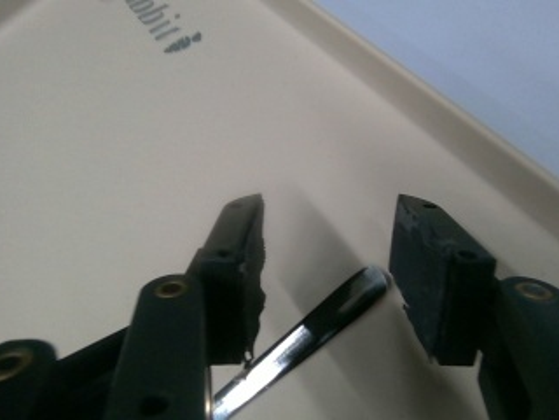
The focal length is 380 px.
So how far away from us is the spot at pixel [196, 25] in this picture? 187 mm
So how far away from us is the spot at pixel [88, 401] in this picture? 62 mm
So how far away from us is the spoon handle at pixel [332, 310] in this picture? 115 mm
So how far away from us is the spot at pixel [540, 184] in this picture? 103 mm
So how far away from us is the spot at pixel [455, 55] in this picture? 140 mm
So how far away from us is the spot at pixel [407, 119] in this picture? 131 mm
